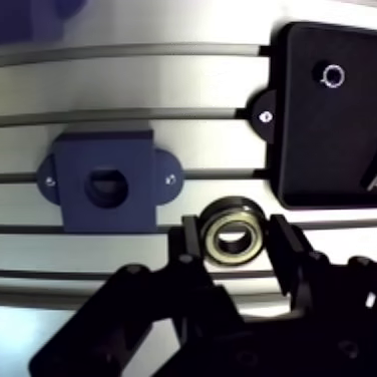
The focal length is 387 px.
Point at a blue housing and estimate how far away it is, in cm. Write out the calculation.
Pixel: (75, 192)
Edges: (36, 179), (184, 179)
Apparent size = 184 − 36 = 148 px
Real size ≈ 11.8 cm
Distance from the camera = focal length × real size / apparent size = 387 × 11.8 / 148 = 30.9 cm
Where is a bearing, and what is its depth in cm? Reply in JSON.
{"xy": [232, 212], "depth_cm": 17.3}
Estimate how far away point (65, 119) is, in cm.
29.8
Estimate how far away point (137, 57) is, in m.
0.272
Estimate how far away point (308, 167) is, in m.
0.303
